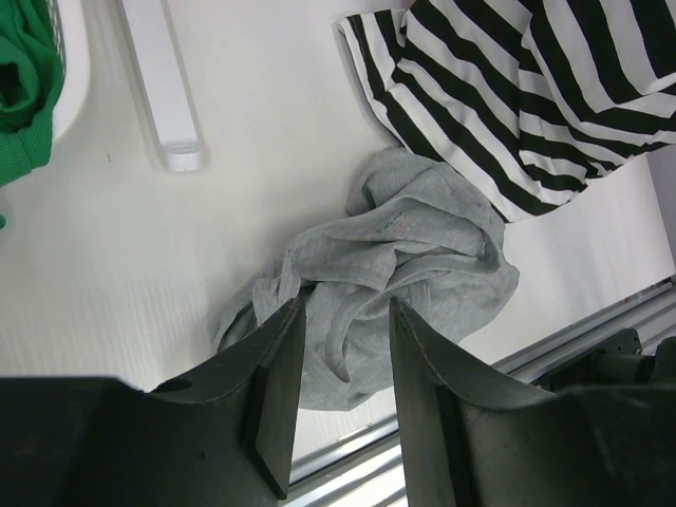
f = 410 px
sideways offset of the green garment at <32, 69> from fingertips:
Left by 17 centimeters.
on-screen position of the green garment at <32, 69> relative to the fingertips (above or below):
Above.
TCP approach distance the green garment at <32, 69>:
14 centimeters.
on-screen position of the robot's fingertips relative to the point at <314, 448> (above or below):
Above.
